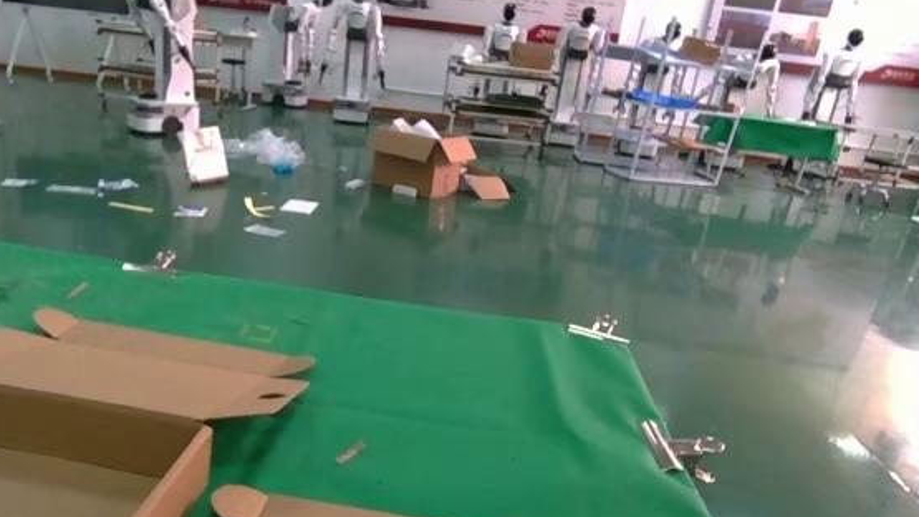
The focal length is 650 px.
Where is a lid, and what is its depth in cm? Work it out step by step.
Location: (60, 325)
Edges: (37, 321), (304, 371)
Apparent span = √((304 - 37)² + (371 - 321)²) = 272 px
Physical span ≈ 29.3 cm
Distance from the camera = focal length · physical span / apparent span = 650 · 29.3 / 272 = 70.0 cm
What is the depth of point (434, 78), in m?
7.281
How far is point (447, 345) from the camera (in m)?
0.764
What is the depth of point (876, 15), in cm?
628.8
